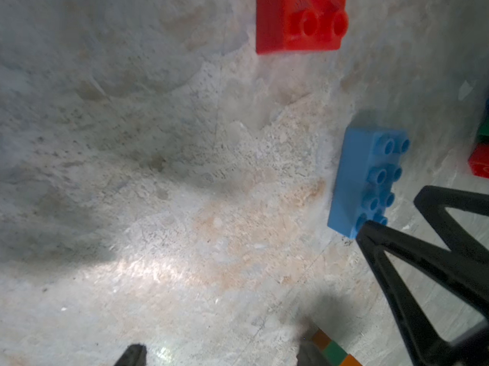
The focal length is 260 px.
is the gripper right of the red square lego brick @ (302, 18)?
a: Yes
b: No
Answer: b
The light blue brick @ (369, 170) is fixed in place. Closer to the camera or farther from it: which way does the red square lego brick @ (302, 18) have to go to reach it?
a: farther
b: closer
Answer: a
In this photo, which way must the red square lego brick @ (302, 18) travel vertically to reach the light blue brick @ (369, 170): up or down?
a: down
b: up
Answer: a
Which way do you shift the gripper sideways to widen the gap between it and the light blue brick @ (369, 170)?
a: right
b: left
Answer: b
